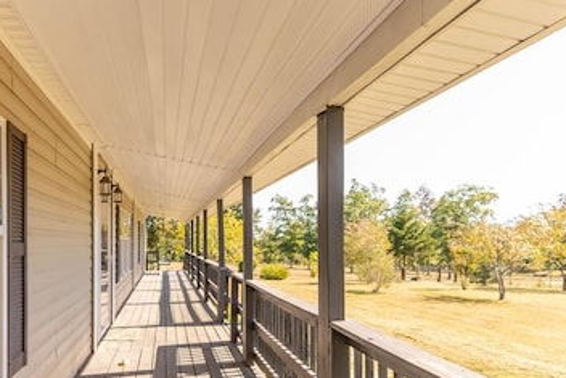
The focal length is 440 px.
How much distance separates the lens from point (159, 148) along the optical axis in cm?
491

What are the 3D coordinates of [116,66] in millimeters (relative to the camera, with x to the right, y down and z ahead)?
(-1059, -767, 2738)

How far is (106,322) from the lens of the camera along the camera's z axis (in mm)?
6457

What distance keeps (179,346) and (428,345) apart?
3.05m

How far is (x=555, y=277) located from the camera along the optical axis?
7133 mm

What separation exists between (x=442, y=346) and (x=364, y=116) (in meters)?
3.82

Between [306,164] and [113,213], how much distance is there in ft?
13.2

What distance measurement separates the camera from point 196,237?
47.1 ft

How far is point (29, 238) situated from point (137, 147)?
2.33 meters

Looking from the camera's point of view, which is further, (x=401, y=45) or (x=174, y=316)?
(x=174, y=316)

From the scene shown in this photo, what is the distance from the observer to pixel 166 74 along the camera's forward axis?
2800mm

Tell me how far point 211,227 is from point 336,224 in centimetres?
1627

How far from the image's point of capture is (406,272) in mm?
11430

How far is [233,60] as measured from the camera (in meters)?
2.52

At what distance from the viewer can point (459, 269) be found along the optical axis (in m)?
9.66

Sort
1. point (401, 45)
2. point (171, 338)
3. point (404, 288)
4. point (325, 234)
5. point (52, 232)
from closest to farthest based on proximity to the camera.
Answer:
point (401, 45), point (325, 234), point (52, 232), point (171, 338), point (404, 288)

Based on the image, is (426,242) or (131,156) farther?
(426,242)

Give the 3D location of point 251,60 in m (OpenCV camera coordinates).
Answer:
(-0.20, -0.69, 2.52)

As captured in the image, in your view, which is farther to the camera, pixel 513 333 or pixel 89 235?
pixel 513 333

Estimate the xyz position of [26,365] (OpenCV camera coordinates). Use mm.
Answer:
(-1762, 1215, 2662)

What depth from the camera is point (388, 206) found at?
14808 millimetres

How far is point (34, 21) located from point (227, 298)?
5.90m

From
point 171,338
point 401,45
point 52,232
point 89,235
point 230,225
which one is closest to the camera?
point 401,45
